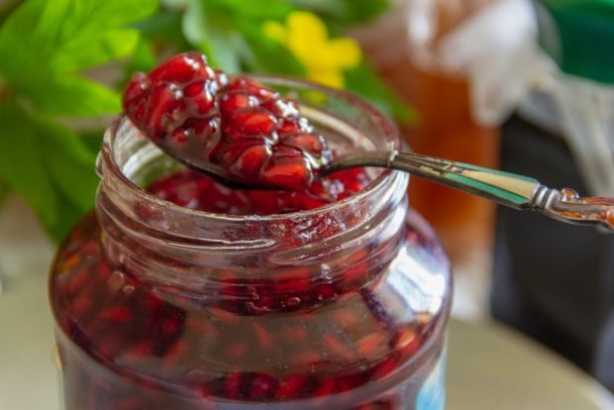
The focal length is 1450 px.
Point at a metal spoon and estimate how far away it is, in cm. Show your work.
Position in the image: (457, 178)
Edge pixels: (167, 147), (611, 202)
Size in pixels = √((611 - 167)² + (202 - 147)²) = 447 px
Physical size ≈ 9.5 cm
Depth = focal length · physical size / size in pixels = 1450 · 9.5 / 447 = 30.8 cm
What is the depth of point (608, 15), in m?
0.45
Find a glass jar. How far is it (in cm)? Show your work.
Position in the image: (252, 290)
Edge pixels: (52, 296), (448, 281)
Size in pixels = √((448 - 52)² + (296 - 281)²) = 396 px
Physical size ≈ 8.6 cm
Depth = focal length · physical size / size in pixels = 1450 · 8.6 / 396 = 31.5 cm
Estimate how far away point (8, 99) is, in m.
0.42
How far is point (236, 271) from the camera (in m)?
0.31
